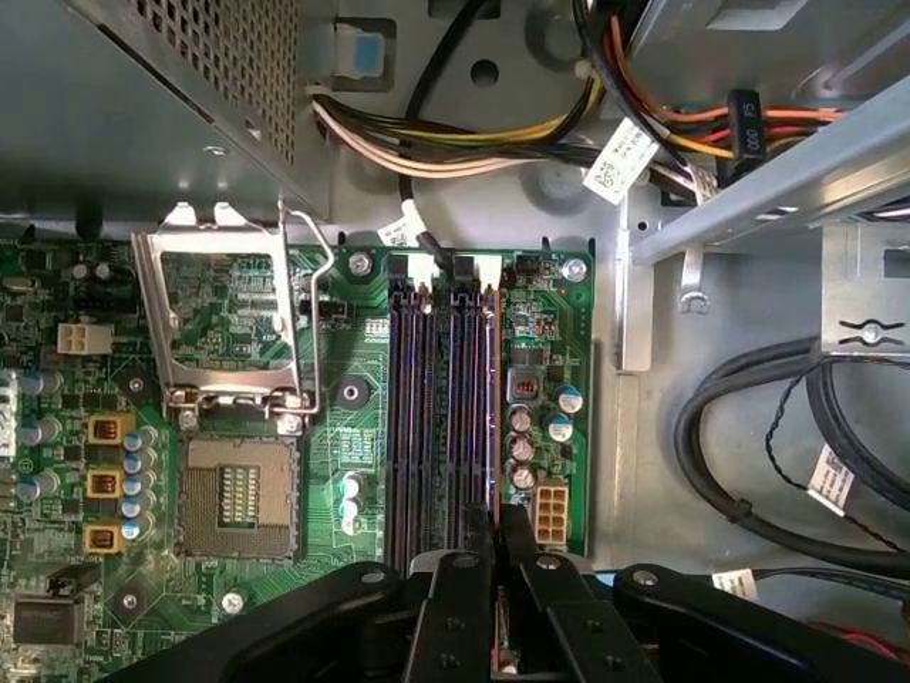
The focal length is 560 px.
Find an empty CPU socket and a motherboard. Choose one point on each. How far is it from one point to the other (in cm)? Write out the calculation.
Empty CPU socket: at (241, 498), depth ~ 19.1 cm
Motherboard: at (255, 427), depth ~ 19.0 cm
Gap in the image plane ~ 2.5 cm
Depth gap = 19.1 - 19.0 = 0.1 cm
Distance = sqrt(gap in the image plane**2 + depth gap**2) = sqrt(2.5**2 + 0.1**2) = 2.5 cm
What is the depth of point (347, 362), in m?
0.190
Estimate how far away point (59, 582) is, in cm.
18.4
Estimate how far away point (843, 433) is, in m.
0.167
